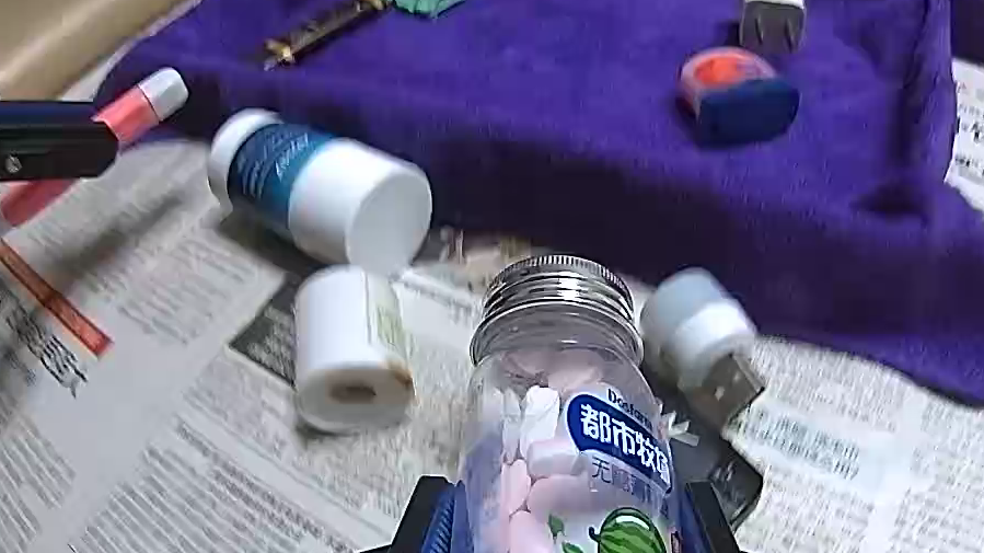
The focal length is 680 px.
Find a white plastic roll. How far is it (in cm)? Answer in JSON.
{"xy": [355, 378], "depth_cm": 15.1}
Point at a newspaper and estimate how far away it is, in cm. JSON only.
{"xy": [112, 338], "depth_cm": 19.0}
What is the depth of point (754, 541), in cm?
14.4
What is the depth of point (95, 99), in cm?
25.9
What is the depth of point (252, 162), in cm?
18.8
